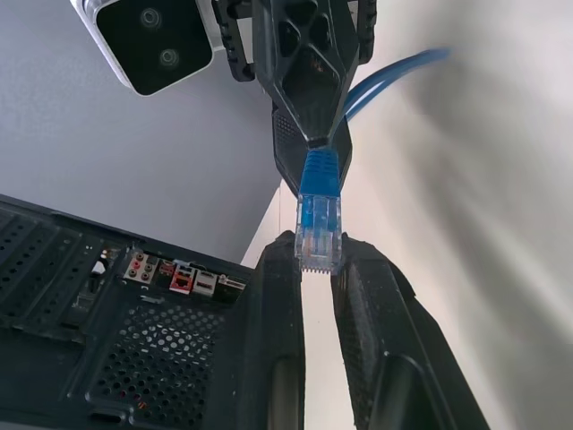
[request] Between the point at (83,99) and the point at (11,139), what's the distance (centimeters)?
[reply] around 17.9 centimeters
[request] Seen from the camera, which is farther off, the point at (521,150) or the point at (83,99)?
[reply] the point at (83,99)
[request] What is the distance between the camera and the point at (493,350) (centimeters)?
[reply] around 14.5 centimeters
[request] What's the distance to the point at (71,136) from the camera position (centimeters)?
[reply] around 72.5 centimeters
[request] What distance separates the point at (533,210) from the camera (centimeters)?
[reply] around 14.9 centimeters
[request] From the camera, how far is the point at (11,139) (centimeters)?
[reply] around 71.6 centimeters
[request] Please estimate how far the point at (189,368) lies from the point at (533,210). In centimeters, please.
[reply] around 25.4 centimeters
